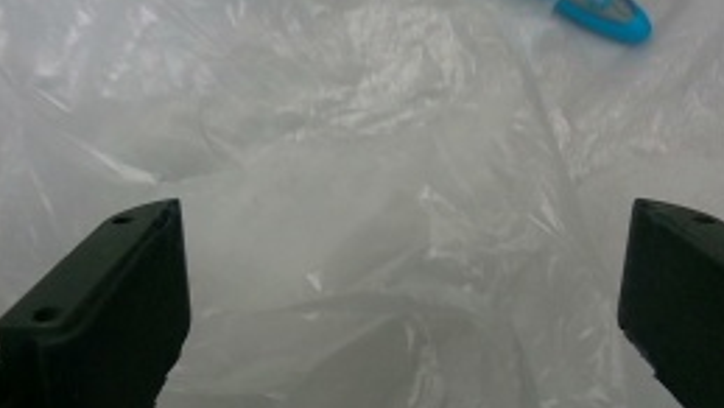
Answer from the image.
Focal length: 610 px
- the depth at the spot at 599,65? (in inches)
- 6.2 in.
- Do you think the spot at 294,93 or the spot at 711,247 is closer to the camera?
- The spot at 711,247.
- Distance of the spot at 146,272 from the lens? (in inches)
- 3.3 in.
